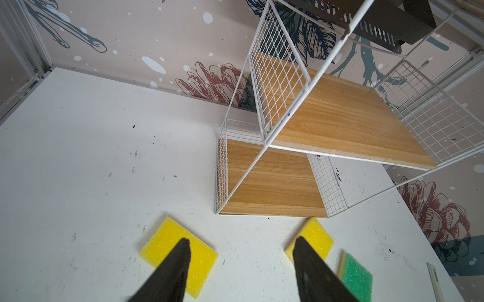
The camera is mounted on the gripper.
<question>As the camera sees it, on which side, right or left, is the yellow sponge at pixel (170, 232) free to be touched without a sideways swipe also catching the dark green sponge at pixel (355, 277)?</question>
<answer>left</answer>
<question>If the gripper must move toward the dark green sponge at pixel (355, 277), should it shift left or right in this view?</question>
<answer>right</answer>
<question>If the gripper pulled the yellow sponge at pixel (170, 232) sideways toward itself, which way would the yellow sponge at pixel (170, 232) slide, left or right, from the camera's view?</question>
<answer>right</answer>
